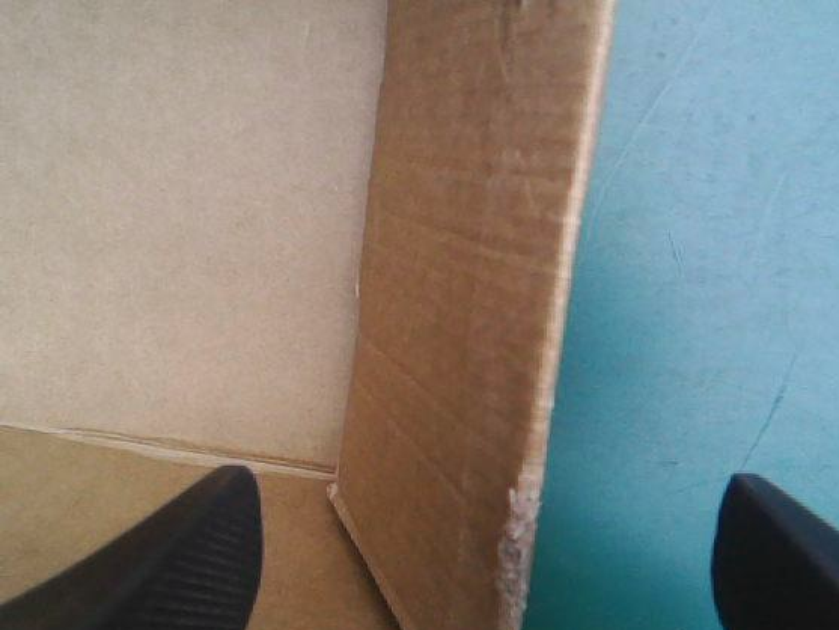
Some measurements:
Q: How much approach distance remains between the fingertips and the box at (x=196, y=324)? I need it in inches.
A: Roughly 4.6 in ahead of the tips.
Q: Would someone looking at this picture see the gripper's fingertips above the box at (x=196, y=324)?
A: No.
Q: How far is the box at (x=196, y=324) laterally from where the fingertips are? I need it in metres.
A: It comes to 0.091 m to the left.
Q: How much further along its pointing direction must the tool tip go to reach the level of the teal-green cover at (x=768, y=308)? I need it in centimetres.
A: 10.8 cm more.
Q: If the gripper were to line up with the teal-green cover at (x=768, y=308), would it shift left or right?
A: Going by the photo, right.
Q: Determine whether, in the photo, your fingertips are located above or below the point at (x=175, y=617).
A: The fingertips appear above the point at (x=175, y=617) in the photo.
